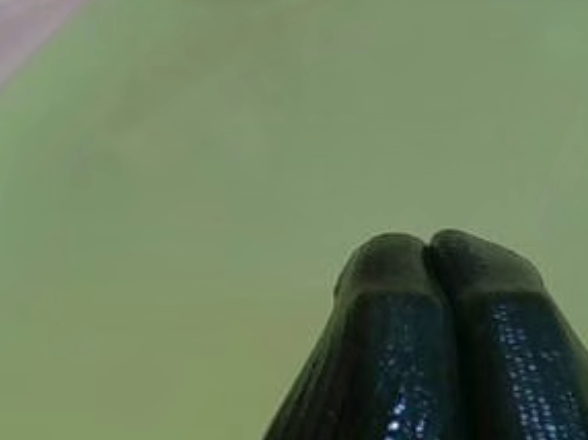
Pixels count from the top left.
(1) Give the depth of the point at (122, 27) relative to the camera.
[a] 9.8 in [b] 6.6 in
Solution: a
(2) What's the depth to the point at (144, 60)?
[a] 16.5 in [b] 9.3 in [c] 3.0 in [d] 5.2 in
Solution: b
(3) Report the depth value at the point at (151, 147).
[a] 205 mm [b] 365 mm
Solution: a
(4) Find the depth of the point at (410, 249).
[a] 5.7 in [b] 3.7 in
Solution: b
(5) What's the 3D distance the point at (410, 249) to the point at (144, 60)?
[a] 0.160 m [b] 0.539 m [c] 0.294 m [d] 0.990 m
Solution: a
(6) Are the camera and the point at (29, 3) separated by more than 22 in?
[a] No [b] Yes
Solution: a
